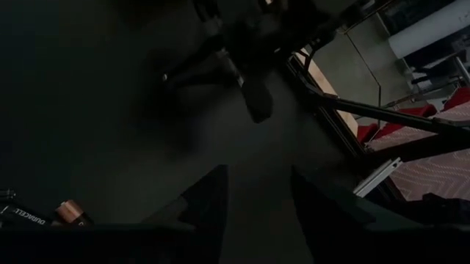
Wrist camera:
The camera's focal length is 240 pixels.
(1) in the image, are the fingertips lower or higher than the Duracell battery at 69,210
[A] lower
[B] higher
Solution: B
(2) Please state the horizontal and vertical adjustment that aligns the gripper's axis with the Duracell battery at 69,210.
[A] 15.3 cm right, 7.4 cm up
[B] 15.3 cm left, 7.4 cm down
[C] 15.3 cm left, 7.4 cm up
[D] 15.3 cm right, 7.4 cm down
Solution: B
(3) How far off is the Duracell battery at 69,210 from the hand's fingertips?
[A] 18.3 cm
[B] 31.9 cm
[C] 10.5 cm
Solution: A
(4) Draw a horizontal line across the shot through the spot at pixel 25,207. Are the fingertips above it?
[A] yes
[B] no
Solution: A
